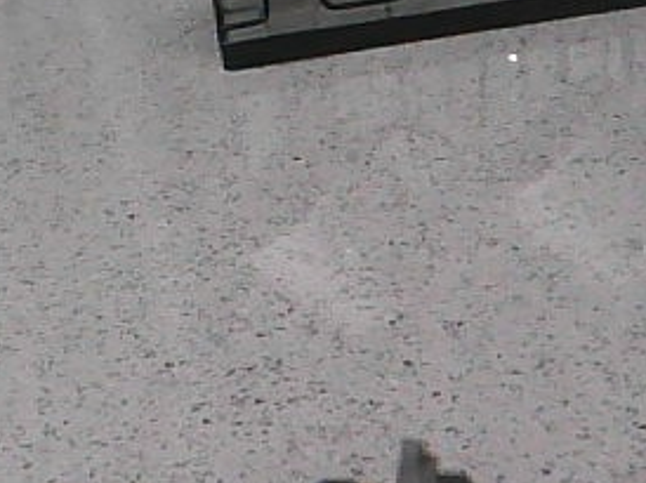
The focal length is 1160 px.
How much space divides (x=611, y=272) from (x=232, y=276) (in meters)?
0.133

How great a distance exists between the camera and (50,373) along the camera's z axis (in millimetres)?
381

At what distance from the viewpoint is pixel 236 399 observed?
14.12 inches

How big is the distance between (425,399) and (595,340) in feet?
0.194

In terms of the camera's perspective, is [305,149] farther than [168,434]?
Yes

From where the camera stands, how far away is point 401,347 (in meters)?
0.371

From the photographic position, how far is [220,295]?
40.6cm

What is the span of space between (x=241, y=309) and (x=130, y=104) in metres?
0.177

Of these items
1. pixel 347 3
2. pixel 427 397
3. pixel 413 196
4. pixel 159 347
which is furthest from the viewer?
pixel 347 3

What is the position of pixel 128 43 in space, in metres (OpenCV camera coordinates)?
(-0.098, -0.099, 0.598)

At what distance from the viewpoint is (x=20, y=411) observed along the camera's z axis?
36.7 centimetres

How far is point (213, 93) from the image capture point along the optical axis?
0.540 m

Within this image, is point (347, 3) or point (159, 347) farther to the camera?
point (347, 3)

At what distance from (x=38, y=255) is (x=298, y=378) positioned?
0.130 meters

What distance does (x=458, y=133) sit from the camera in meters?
0.483

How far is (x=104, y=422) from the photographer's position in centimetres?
35.7

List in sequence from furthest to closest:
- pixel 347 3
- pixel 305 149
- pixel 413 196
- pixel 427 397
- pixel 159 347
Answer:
pixel 347 3
pixel 305 149
pixel 413 196
pixel 159 347
pixel 427 397

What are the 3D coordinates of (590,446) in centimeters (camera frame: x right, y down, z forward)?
(7.6, 5.8, 32.4)

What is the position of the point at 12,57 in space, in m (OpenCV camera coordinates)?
(-0.155, -0.092, 0.599)

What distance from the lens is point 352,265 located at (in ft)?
1.352

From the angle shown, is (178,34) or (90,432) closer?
(90,432)

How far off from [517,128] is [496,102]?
26mm

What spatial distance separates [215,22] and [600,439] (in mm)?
323
